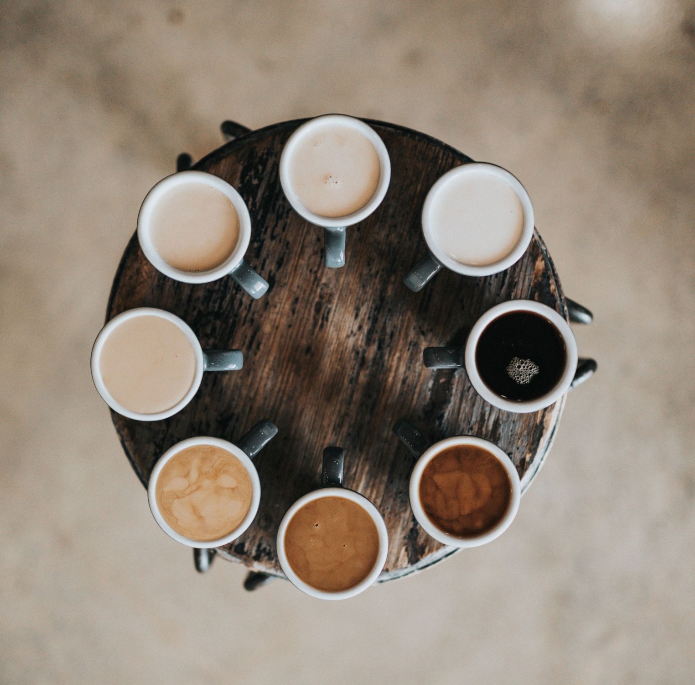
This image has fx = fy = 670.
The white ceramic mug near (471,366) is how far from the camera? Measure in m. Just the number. 0.498
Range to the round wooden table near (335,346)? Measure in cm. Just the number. 56.4
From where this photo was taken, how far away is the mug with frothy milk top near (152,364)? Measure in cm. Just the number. 52.2
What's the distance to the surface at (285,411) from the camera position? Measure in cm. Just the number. 56.0
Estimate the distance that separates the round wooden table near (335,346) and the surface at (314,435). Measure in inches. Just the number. 3.0
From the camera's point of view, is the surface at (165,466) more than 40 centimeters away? Yep.
